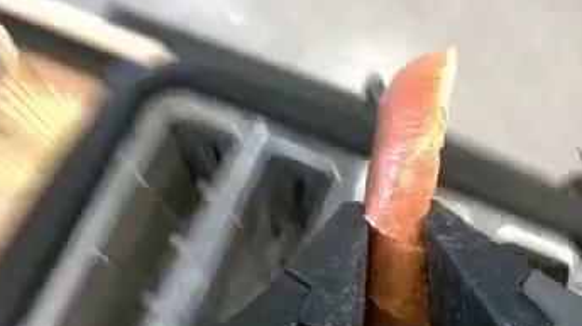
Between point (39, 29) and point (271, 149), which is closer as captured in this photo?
point (271, 149)

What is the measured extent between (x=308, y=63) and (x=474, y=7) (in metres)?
0.478

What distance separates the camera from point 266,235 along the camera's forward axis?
22.6cm

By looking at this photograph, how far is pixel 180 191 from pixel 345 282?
172mm

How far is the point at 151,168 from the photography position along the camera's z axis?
0.730ft

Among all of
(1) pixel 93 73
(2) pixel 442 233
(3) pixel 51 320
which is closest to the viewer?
(2) pixel 442 233

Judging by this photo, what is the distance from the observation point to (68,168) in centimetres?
21.5

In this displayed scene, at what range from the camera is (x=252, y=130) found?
0.745ft

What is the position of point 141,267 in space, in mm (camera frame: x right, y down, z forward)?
(-58, 41, 224)

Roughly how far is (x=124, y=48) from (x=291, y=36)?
3.004 ft

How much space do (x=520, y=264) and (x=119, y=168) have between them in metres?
0.172

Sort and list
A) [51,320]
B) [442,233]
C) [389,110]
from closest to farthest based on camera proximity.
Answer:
1. [442,233]
2. [389,110]
3. [51,320]

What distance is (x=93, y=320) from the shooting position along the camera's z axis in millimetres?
213

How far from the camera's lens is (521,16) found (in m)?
1.368

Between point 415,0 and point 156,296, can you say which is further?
point 415,0

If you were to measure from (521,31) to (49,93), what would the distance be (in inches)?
49.67

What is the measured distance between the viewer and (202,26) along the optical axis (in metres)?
1.280

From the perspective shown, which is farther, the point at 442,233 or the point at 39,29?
the point at 39,29

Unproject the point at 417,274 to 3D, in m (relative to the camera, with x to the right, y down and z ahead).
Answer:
(0.021, 0.018, 0.090)

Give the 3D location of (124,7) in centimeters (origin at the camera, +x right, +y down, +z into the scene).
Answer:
(-37.9, -35.9, 128.7)

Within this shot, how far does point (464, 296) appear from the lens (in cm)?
7.4

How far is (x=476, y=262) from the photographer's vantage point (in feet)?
0.251

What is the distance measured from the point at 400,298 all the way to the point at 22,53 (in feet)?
1.290
